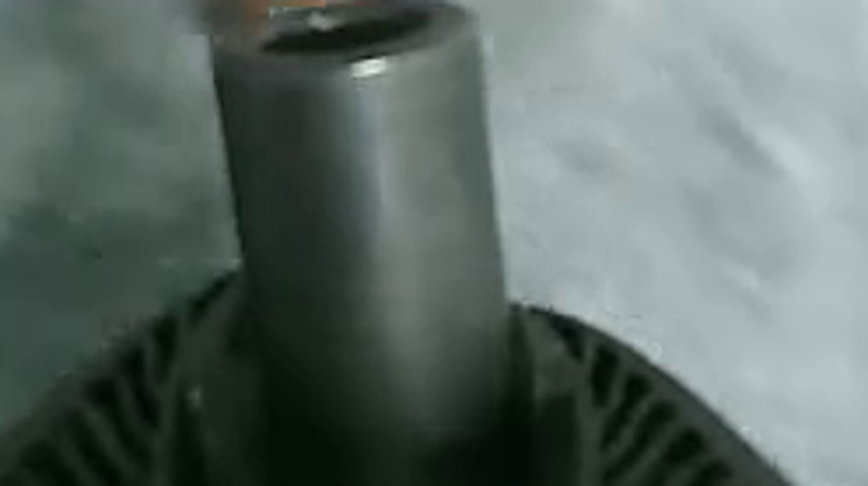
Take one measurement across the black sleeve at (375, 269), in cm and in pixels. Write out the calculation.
Physical span ≈ 1.8 cm
Opposite edges: (244, 286), (501, 253)
Apparent span = √((501 - 244)² + (286 - 253)²) = 259 px
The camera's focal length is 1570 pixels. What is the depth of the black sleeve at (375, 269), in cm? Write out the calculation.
Distance from the camera = focal length × physical span / apparent span = 1570 × 1.8 / 259 = 10.9 cm
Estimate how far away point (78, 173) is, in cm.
17.8
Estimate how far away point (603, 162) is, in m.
0.19
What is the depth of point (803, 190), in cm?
19.5
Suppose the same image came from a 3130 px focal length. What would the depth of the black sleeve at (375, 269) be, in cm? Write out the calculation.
Distance from the camera = focal length × physical span / apparent span = 3130 × 1.8 / 259 = 21.8 cm
